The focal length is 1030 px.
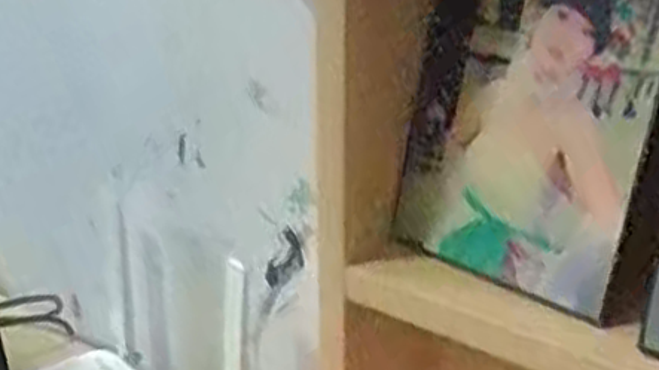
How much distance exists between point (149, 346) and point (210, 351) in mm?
88

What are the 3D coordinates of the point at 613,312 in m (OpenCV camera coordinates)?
(0.128, 0.058, 0.473)

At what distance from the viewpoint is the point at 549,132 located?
19.48 inches

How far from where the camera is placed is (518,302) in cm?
50.0

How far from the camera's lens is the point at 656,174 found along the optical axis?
45.7cm

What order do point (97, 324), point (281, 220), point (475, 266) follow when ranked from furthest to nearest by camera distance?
point (97, 324), point (281, 220), point (475, 266)

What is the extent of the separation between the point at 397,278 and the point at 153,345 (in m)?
0.515

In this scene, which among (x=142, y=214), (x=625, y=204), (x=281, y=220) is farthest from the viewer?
(x=142, y=214)

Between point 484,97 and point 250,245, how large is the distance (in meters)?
0.389

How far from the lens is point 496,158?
51.5cm

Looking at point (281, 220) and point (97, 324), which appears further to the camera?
point (97, 324)

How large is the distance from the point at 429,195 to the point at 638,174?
4.64 inches

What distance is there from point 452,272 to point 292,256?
0.339 meters

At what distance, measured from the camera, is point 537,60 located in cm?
49.7

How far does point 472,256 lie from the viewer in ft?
1.715

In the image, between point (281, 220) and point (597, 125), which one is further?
point (281, 220)

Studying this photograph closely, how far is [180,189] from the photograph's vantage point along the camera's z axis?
0.895 metres

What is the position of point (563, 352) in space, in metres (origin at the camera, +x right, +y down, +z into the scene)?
(0.108, 0.078, 0.483)

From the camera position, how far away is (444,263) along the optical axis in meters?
0.527

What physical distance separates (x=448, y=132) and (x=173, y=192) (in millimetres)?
416

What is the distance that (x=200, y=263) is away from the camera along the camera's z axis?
907 millimetres

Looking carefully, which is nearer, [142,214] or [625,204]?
[625,204]

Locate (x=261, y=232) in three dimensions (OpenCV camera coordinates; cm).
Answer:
(-5.7, 4.0, 86.2)
